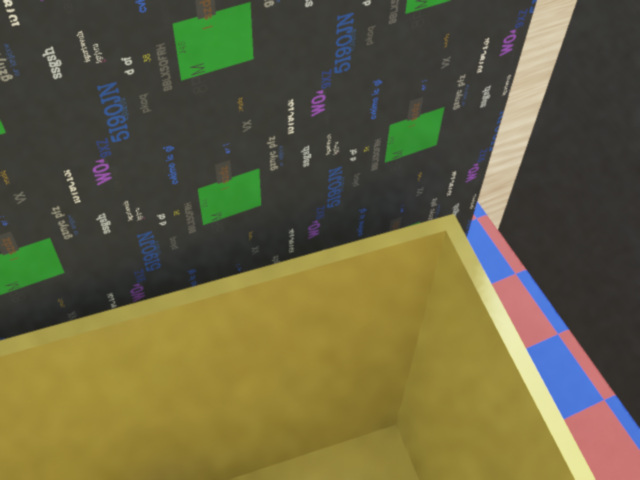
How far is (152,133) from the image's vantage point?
23.1 cm

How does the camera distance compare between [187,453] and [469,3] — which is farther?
[187,453]

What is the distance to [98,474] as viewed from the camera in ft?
1.14

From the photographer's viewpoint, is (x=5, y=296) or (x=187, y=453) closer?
(x=5, y=296)

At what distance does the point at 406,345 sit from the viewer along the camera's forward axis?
1.140 ft

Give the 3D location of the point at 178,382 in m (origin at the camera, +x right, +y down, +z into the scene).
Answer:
(-0.050, 0.050, 0.306)

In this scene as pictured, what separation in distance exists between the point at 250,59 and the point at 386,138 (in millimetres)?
69

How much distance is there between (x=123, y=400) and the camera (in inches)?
11.91

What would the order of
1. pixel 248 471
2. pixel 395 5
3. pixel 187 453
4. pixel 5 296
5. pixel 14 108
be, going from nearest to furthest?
1. pixel 14 108
2. pixel 395 5
3. pixel 5 296
4. pixel 187 453
5. pixel 248 471

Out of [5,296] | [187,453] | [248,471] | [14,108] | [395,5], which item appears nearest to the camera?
[14,108]

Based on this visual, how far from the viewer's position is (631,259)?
0.82 meters

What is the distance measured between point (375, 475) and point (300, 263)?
0.17 m

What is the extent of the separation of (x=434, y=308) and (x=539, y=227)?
0.67 m

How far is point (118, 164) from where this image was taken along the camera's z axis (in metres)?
0.23

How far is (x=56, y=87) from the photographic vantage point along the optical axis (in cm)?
20.5

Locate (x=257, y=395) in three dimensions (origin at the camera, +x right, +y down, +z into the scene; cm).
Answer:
(-2.4, 6.1, 33.8)

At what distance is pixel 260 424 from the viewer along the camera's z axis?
0.36 metres

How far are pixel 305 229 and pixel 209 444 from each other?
115 mm

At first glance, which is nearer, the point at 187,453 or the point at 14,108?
the point at 14,108

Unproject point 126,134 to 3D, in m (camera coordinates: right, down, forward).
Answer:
(-0.051, -0.028, 0.227)

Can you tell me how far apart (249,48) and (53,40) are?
5.0 cm

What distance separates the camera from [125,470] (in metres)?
0.35

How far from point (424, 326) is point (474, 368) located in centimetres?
4.5
